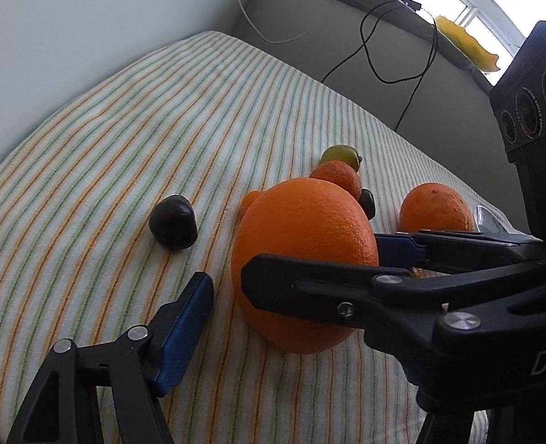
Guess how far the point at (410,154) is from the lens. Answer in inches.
Roughly 14.3 in.

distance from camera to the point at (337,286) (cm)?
It's about 7.6 cm away.

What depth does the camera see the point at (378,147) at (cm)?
31.3 cm or so.

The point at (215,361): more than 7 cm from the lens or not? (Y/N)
Y

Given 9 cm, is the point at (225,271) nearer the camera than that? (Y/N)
N

